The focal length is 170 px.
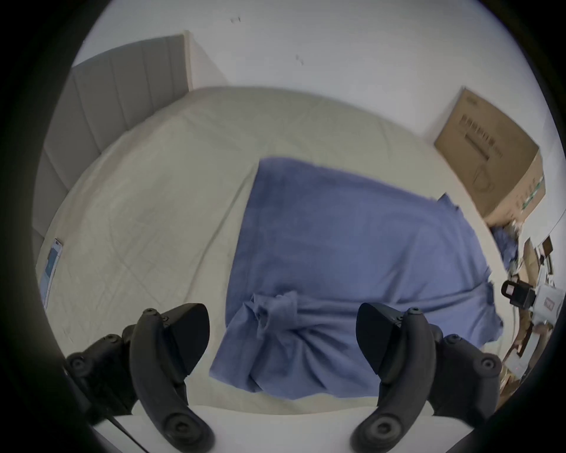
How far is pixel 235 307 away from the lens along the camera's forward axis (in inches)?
5.97

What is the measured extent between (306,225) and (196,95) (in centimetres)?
79.2

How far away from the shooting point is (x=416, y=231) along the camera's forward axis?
0.795 ft

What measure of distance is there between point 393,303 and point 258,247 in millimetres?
185

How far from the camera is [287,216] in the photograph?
22.1cm

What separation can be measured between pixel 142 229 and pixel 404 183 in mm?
512

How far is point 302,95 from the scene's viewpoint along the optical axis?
1.957 feet

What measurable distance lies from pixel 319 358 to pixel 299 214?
6.96 inches

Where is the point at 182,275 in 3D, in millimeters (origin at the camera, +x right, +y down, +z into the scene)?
(-113, 54, 160)

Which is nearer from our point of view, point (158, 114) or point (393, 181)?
point (393, 181)

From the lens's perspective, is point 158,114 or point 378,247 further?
point 158,114

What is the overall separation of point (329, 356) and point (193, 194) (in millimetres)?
270

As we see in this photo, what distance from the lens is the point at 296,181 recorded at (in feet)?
0.849

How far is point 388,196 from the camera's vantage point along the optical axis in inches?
10.98

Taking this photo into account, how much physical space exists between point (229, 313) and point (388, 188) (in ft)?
1.138

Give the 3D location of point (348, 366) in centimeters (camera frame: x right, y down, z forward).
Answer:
(6.9, 14.8, 12.9)

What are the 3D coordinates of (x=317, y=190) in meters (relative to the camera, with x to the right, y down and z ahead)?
(0.053, -0.058, 0.255)

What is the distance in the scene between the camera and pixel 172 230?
18.7 centimetres

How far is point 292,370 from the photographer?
0.124m

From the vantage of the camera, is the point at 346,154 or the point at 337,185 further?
the point at 346,154

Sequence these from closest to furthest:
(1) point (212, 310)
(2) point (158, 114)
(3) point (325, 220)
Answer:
(1) point (212, 310) < (3) point (325, 220) < (2) point (158, 114)

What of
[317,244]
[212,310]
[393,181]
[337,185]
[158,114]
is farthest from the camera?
[158,114]

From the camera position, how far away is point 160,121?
36.7 cm
